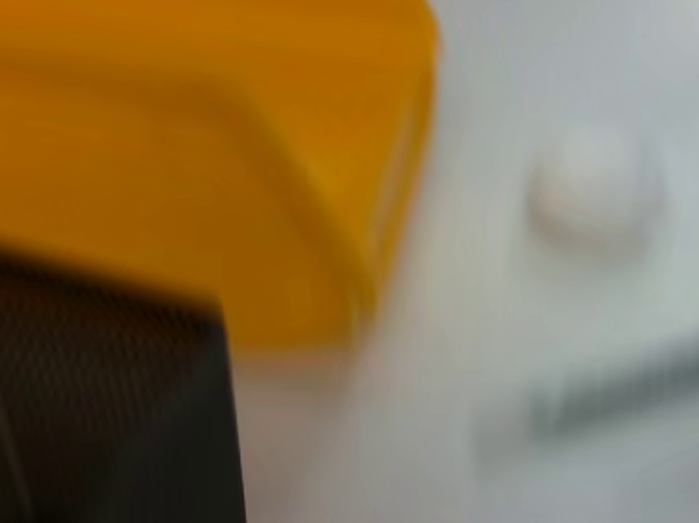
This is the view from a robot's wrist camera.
**Question:** Say which is more distant from the camera: point column 199, row 224 or point column 393, row 28.
**Answer:** point column 393, row 28

**Question:** Of point column 77, row 159 and point column 464, row 328, is the latter farther from the camera? Write 1 for yes and 0 for no.
**Answer:** 1

**Question:** Please tell me the depth of point column 61, row 264 as seen from the camera. Give it in cm.
**Answer:** 24.2

**Question:** Camera distance of point column 621, row 508 in cm?
**Answer:** 33.0

**Question:** How much distance lies between point column 689, row 452 and point column 393, row 28, point to point in cm?
**Answer:** 19.1

**Question:** Can you tell how far point column 689, row 452 is from the camera in cm?
**Answer:** 34.6

**Question:** Could you tell me how far apart point column 61, row 264 and point column 464, row 328 really are in cm?
**Answer:** 18.5

